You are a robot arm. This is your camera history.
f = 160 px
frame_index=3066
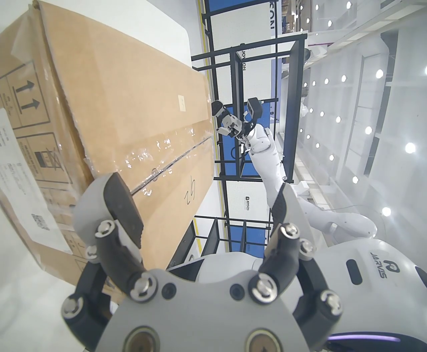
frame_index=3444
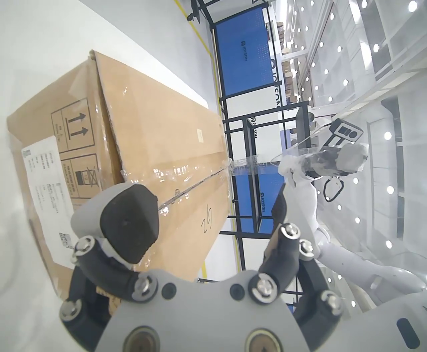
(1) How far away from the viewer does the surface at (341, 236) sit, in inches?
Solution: 160.5
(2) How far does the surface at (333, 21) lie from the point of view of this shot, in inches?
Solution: 125.9
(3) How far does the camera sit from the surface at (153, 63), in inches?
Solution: 15.7
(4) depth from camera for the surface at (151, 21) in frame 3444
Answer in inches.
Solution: 54.7
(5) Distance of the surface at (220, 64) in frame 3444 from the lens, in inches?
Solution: 120.2
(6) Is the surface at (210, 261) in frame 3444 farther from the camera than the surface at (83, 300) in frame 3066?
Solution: yes
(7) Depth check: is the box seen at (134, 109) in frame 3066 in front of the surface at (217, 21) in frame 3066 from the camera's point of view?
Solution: yes
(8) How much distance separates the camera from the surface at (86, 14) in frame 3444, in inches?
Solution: 9.4
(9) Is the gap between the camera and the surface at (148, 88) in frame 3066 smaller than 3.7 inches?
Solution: no
